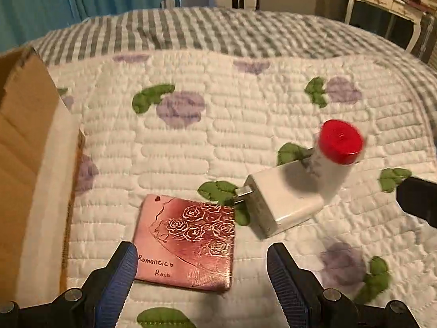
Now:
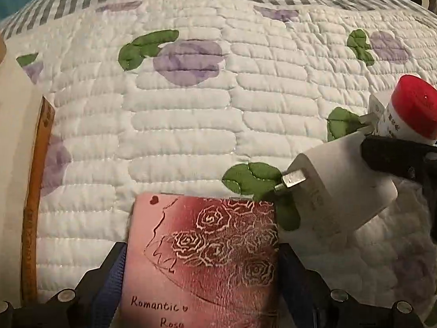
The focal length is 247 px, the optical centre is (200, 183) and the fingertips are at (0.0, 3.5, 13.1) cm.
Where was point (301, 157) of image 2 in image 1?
[249, 177]
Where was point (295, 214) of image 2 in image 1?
[247, 215]
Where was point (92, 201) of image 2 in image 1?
[112, 199]
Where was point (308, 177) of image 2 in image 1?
[254, 190]
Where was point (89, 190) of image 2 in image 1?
[110, 192]
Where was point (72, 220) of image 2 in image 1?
[98, 211]
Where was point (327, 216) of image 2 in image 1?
[266, 217]
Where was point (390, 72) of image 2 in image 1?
[340, 112]
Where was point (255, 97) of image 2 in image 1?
[225, 136]
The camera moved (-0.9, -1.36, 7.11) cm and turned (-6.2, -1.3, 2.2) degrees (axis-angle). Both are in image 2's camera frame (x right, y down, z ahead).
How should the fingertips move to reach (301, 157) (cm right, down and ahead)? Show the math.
In image 1: (249, 177)
Lens distortion: too large to triangulate
Depth ≈ 11.7 cm
Right of the camera ≈ 5.1 cm
Down from the camera ≈ -1.3 cm
Offset = (right, down, depth) − fingertips = (5.1, -1.3, 11.7) − (0.0, 3.5, 13.1) = (5.1, -4.8, -1.4) cm
Between the fingers? no
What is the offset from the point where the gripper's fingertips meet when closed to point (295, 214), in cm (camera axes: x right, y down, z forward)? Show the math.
In image 1: (247, 215)
Lens distortion: too large to triangulate
Depth ≈ 12.4 cm
Right of the camera ≈ 5.1 cm
Down from the camera ≈ 1.6 cm
Offset = (right, down, depth) − fingertips = (5.1, 1.6, 12.4) − (0.0, 3.5, 13.1) = (5.1, -1.9, -0.7) cm
Between the fingers? no
